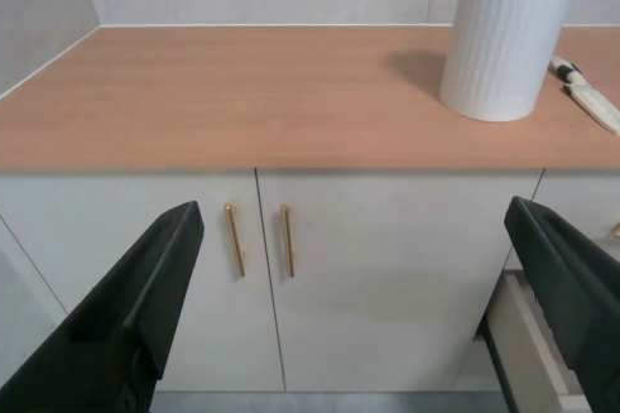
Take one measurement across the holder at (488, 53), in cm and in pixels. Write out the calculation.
Physical size ≈ 13.4 cm
Edge pixels: (451, 46), (547, 65)
Apparent size = √((547 - 451)² + (65 - 46)²) = 98 px
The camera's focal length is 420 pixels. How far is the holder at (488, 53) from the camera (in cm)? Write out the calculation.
Depth = focal length · physical size / apparent size = 420 · 13.4 / 98 = 57.4 cm
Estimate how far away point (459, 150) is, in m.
0.543
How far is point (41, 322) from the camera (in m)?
0.765
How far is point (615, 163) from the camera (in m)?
0.548
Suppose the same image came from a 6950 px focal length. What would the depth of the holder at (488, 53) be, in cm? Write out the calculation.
Depth = focal length · physical size / apparent size = 6950 · 13.4 / 98 = 950.3 cm
